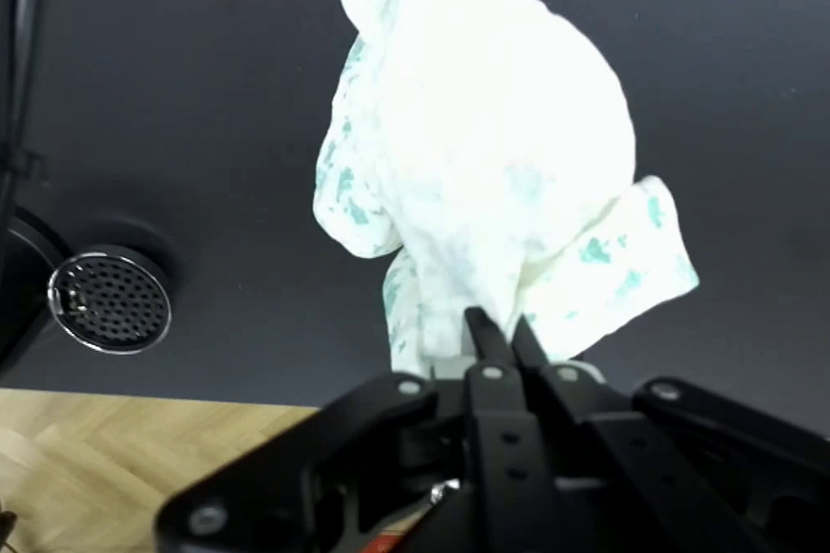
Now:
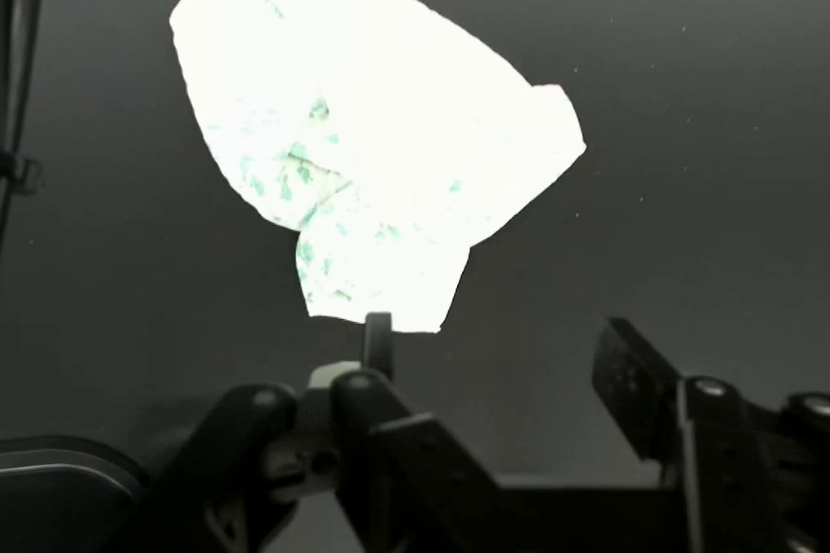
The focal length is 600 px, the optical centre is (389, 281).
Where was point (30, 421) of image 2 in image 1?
out of view
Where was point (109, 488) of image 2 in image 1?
[28, 254]
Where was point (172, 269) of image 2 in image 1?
[105, 32]
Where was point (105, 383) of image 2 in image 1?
[30, 145]
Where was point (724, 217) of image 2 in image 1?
[665, 78]
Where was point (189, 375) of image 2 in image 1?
[115, 152]
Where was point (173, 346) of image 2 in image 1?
[102, 118]
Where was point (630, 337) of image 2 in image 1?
on the gripper
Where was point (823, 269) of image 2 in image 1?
[750, 153]
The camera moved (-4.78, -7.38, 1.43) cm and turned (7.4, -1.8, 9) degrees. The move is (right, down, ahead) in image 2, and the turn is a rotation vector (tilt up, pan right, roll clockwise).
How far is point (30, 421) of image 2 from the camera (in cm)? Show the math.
Same point in image 1: out of view, so can't triangulate
Depth by eye ≈ 43.8 cm
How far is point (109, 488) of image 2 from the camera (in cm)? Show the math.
Same point in image 1: (28, 254)
Lens distortion: small
Without the rotation = (28, 254) rotated by (-7.4, 1.8, -9) degrees = (56, 386)
Disparity in y = 386 - 488 = -102 px
Pixels from centre = 386 - 281 = 105 px
Depth = (focal length · move down - pixels from centre · move ahead) / disparity = (600 · (-7.38) - 105 · 1.43) / (-102) = (-4428 - 150.15) / (-102) = -4578.15 / (-102) = 44.9 cm
